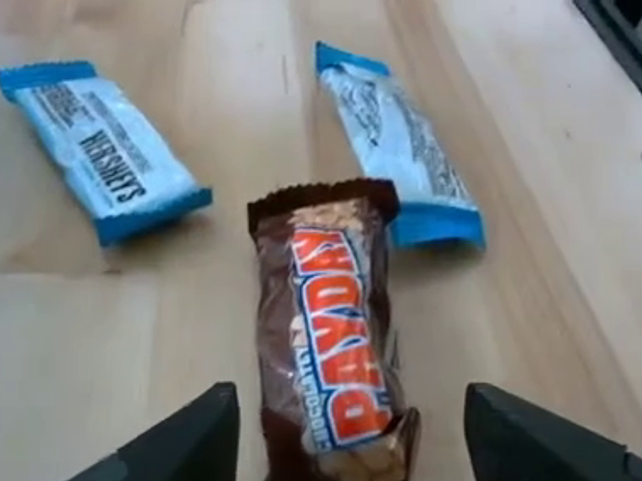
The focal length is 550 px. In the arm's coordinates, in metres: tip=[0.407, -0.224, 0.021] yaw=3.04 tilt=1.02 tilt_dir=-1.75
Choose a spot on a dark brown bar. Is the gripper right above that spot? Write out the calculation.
Dark brown bar: pixel (331, 366)
Spot straight below the gripper: (355, 405)
Offset right in the picture ~ -0.005 m
Offset up in the picture ~ 0.004 m
Picture right, in the arm's axes = (cos(yaw), sin(yaw)) = (cos(3.04), sin(3.04)) = (-0.995, 0.101)
Picture up, in the arm's axes = (-sin(yaw), cos(yaw)) = (-0.101, -0.995)
Move = offset right * picture right + offset up * picture up = -0.005 * (-0.995, 0.101) + 0.004 * (-0.101, -0.995) = (0.005, -0.004) m
Goal = tip + move = (0.407, -0.224) + (0.005, -0.004) = (0.412, -0.228) m
Distance to move = sqrt(0.005**2 + (-0.004)**2) = 0.006 m
Lined up (within 0.02 m)? 0.006 < 0.02, so yes
